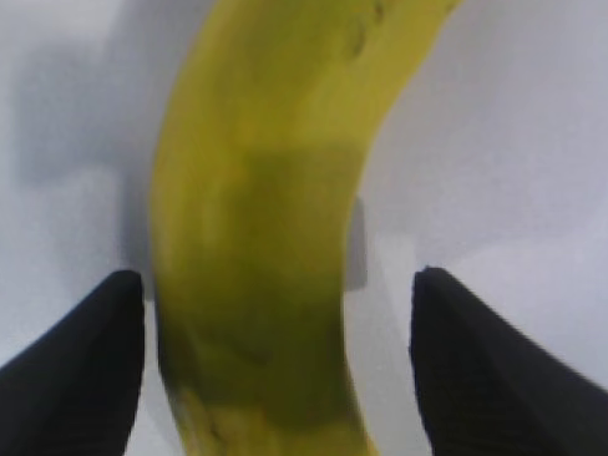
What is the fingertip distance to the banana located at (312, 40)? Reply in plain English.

Straight-line range from the fingertips to the banana located at (312, 40): 5.6 centimeters.

